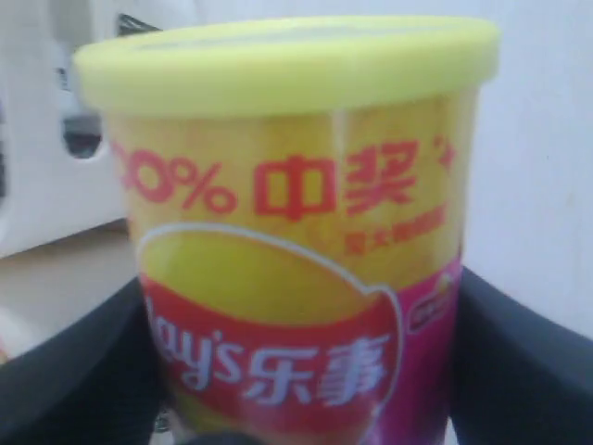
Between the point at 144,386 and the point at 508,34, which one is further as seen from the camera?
the point at 508,34

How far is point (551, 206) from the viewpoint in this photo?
22.8 cm

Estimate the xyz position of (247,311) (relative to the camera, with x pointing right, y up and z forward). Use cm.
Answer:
(-0.8, -1.8, 7.4)

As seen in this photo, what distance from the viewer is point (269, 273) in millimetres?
72

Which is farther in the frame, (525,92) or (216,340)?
(525,92)

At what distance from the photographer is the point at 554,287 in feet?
0.761

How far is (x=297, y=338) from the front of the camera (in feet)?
0.243

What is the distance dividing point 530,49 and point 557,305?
12.8cm

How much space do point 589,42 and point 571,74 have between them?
1.6 cm

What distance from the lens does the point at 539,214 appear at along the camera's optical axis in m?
0.230

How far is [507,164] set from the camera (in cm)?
23.4

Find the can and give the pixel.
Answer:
(296, 233)

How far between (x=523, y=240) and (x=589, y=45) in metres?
0.096

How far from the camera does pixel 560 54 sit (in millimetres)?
218

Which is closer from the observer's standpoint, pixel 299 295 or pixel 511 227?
pixel 299 295

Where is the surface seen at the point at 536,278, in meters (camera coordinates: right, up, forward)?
(0.123, -0.039, 0.235)

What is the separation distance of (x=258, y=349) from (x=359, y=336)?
17mm

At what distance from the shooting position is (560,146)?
0.224 meters
